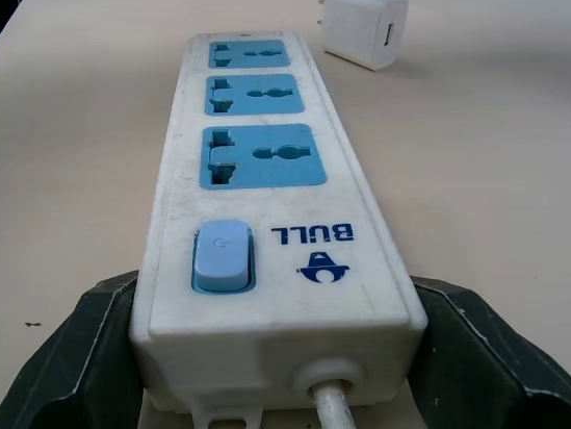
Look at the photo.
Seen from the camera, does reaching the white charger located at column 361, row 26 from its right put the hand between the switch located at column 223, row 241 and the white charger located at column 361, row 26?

No.

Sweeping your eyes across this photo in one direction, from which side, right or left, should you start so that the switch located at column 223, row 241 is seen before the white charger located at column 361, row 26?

Left.

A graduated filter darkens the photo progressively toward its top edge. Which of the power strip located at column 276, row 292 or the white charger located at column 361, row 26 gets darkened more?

The white charger.

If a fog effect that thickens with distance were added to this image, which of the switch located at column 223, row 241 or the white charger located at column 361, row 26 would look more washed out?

The white charger.

